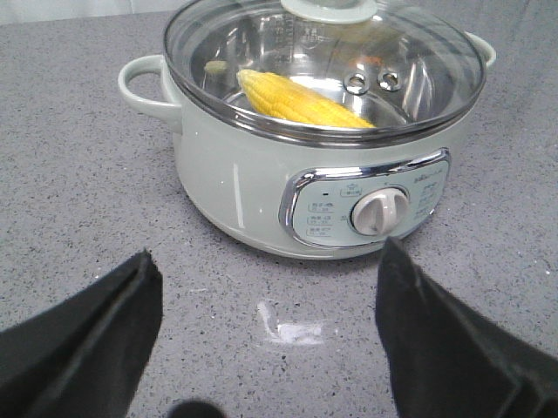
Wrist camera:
What's the depth to the surface at (20, 248)? (in centimeters) Round it.

~35 cm

What is the distance between the camera and the surface at (168, 260)? (in centimeters) Round it.

~35 cm

How far does the camera sit from the surface at (217, 181)? (in centimeters) Round it.

~30 cm

what is distance of the surface at (154, 116) to the camera
(in centimeters) Round it.

~30 cm

From where the camera sits, does the surface at (44, 232) lie nearer than the surface at (362, 100)?

yes

